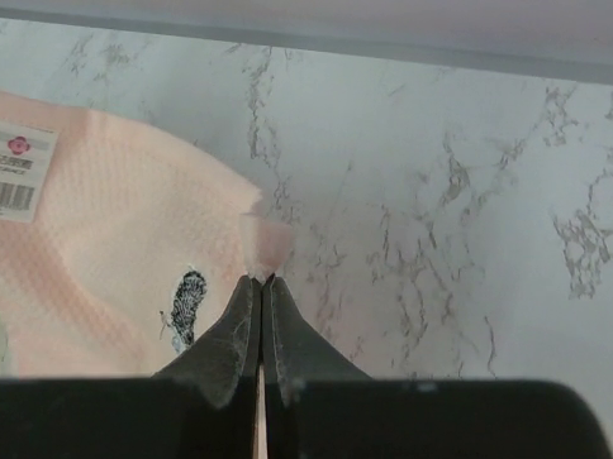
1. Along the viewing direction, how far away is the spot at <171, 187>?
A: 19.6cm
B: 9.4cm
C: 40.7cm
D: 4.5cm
A: 19.6cm
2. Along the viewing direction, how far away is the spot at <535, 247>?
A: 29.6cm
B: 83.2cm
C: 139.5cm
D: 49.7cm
A: 29.6cm
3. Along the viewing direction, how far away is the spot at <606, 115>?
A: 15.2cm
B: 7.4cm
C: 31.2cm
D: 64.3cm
C: 31.2cm
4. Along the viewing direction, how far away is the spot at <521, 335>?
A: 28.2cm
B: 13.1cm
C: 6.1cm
A: 28.2cm
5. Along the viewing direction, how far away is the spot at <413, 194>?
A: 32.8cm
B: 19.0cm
A: 32.8cm
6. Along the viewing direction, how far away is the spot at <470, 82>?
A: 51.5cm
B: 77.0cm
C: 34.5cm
C: 34.5cm
